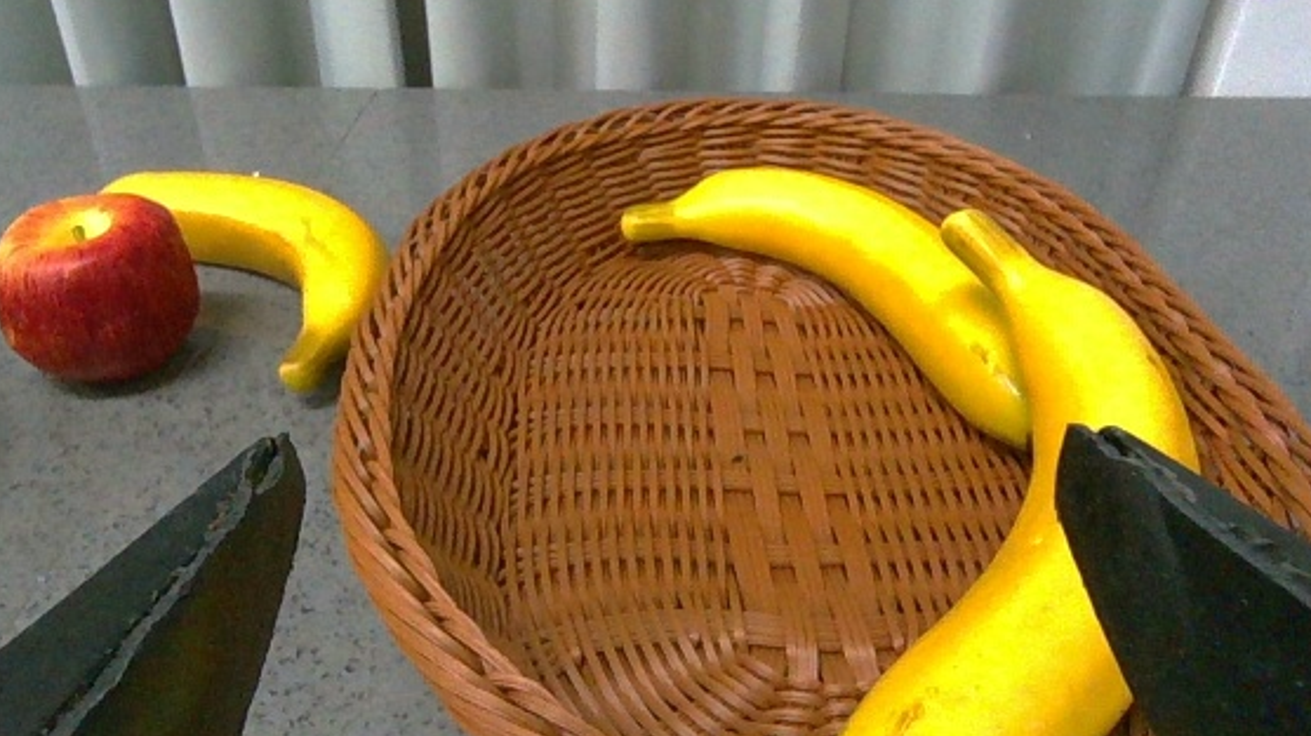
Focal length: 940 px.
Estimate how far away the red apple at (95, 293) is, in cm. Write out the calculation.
Actual size ≈ 7.1 cm
Edges: (79, 195), (110, 379)
Size in the image = √((110 - 79)² + (379 - 195)²) = 187 px
Depth = focal length × actual size / size in the image = 940 × 7.1 / 187 = 35.7 cm
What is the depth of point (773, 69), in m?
0.651
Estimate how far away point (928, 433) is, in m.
0.317
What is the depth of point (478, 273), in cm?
35.5
